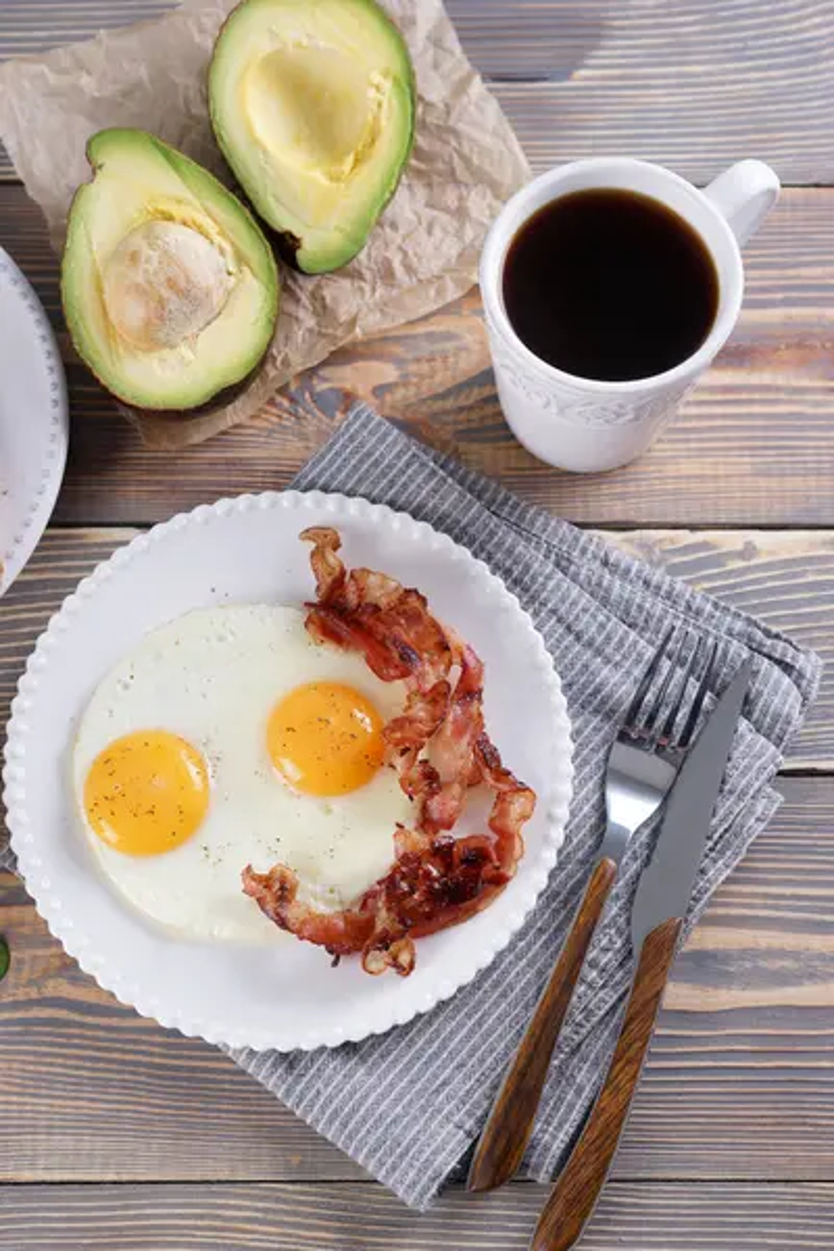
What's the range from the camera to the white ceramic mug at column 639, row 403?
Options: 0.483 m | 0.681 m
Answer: 0.681 m
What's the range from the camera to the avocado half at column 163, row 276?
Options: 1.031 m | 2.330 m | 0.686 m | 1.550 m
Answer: 0.686 m
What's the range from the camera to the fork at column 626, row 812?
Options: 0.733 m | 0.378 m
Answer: 0.733 m
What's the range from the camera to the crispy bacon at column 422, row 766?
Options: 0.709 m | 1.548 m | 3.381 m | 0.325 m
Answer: 0.709 m
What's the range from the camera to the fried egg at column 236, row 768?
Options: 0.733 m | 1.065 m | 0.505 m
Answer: 0.733 m
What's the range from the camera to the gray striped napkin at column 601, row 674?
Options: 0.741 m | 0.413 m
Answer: 0.741 m
